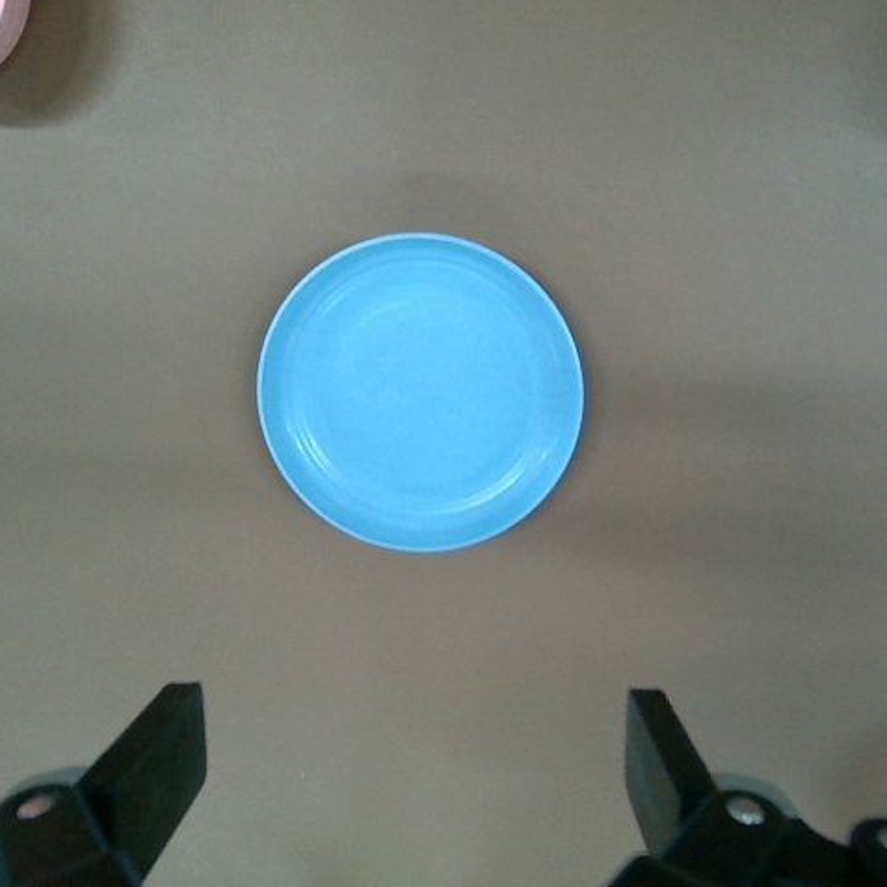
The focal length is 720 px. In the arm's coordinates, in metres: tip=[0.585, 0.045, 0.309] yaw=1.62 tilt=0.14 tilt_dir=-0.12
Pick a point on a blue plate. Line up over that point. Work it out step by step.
Blue plate: at (421, 393)
Going straight down, the gripper lands at: (459, 414)
Gap right in the picture ~ -0.024 m
Gap up in the picture ~ 0.014 m
Picture right, in the arm's axes = (cos(yaw), sin(yaw)) = (cos(1.62), sin(1.62)) = (-0.049, 0.999)
Picture up, in the arm's axes = (-sin(yaw), cos(yaw)) = (-0.999, -0.049)
Move = gap right * picture right + gap up * picture up = -0.024 * (-0.049, 0.999) + 0.014 * (-0.999, -0.049) = (-0.013, -0.025) m
Target = tip + move = (0.585, 0.045) + (-0.013, -0.025) = (0.572, 0.020) m
Distance to move = sqrt((-0.013)**2 + (-0.025)**2) = 0.028 m
Lined up before moving (within 0.02 m)? 0.028 >= 0.02, so no
